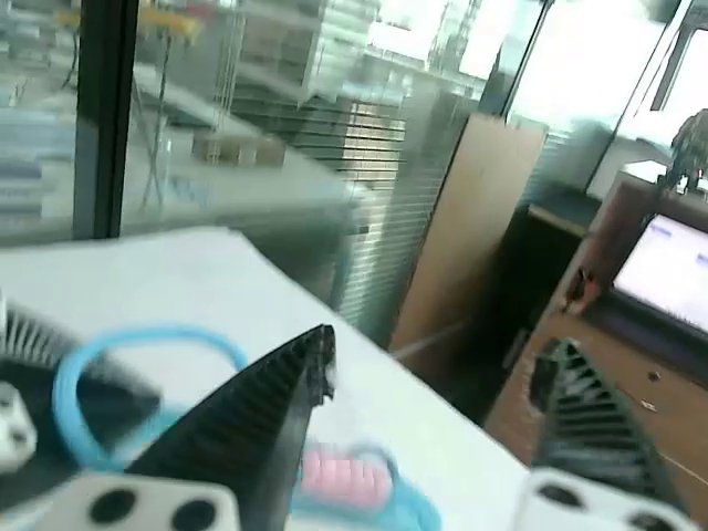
distance camera the spot at pixel [647, 285]
Answer in inches. ~57.7 inches
How much further from the camera does the spot at pixel [422, 219] appear to be than the spot at pixel [383, 445], in inches? ~36.2 inches
closer to camera: the spot at pixel [603, 269] or the spot at pixel [93, 249]? the spot at pixel [93, 249]
Give me the range from the camera to the spot at pixel [343, 20]. Answer in inches. ~38.1 inches
How far does the spot at pixel [256, 48] lie from the point of view of this shot, in inches? ~34.4 inches
